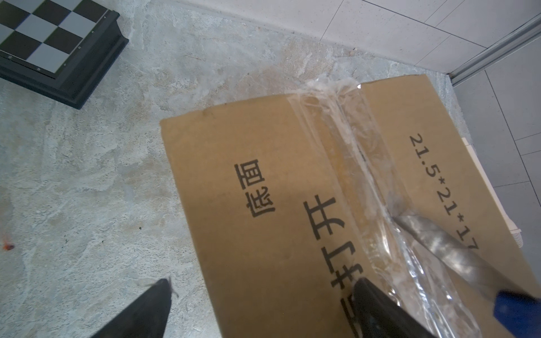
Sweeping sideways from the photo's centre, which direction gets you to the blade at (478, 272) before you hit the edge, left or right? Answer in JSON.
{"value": "right"}

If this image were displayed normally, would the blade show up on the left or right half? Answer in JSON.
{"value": "right"}

